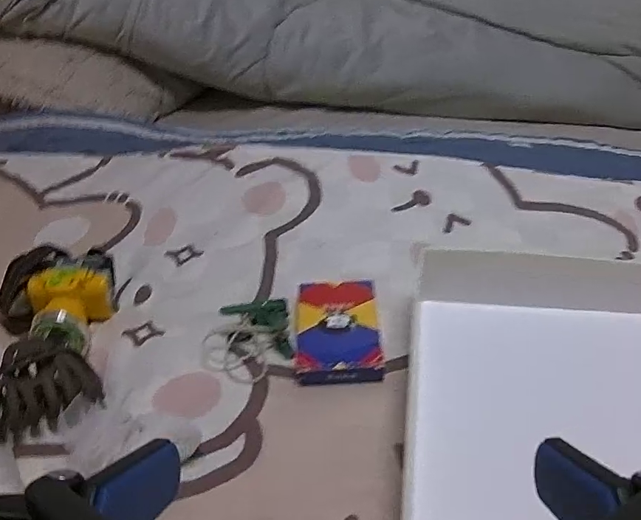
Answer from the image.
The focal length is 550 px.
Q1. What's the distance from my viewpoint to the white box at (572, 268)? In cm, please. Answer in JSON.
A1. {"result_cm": 38.9}

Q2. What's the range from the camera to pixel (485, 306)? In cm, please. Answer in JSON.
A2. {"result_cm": 41.5}

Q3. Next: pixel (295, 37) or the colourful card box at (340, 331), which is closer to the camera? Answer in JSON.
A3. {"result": "colourful card box at (340, 331)"}

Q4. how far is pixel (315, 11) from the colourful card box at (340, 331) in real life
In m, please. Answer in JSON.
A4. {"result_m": 0.504}

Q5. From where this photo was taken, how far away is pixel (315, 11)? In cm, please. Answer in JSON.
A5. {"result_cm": 70.4}

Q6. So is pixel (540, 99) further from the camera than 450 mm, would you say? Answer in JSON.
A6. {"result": true}

